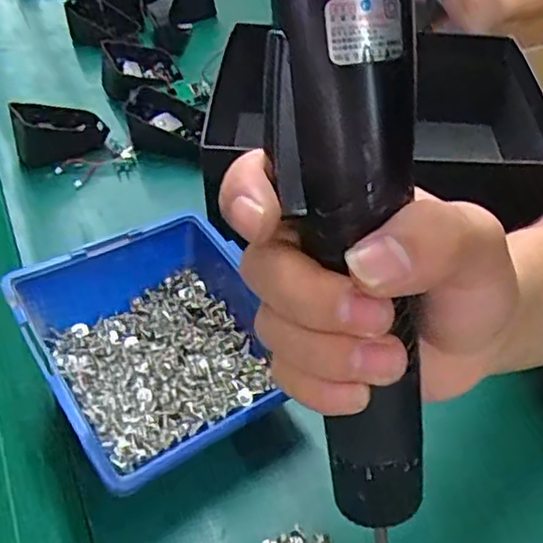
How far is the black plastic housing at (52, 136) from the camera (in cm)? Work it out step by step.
Opposite edges: (12, 131), (109, 131)
Actual size ≈ 7.7 cm
Size in pixels = 109 - 12 = 97 px
Focal length ≈ 630 px
Depth = focal length · actual size / size in pixels = 630 · 7.7 / 97 = 50.0 cm
